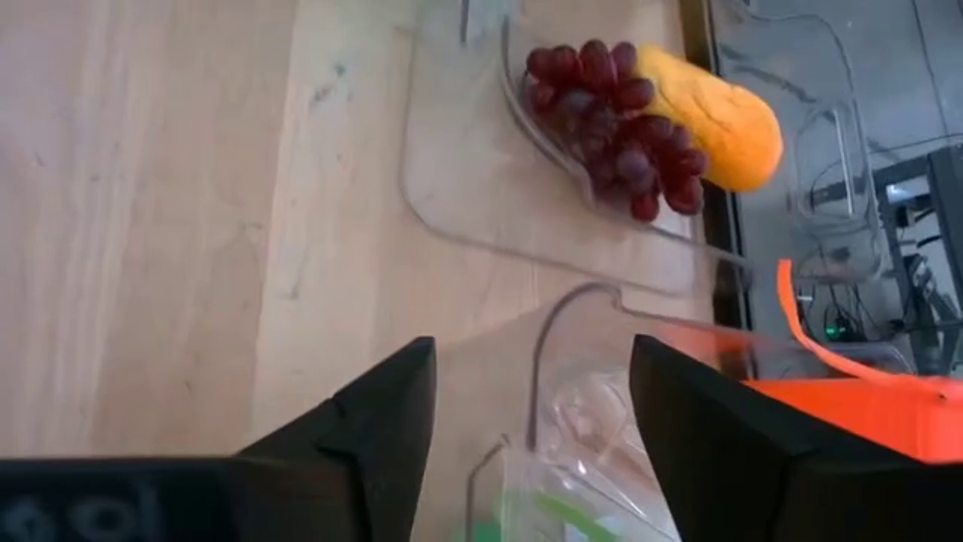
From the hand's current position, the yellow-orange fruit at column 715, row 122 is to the right.
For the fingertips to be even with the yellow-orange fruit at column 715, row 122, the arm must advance 8 in.
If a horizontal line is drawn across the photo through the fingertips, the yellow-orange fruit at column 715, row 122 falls above it.
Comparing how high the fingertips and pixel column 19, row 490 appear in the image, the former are higher.
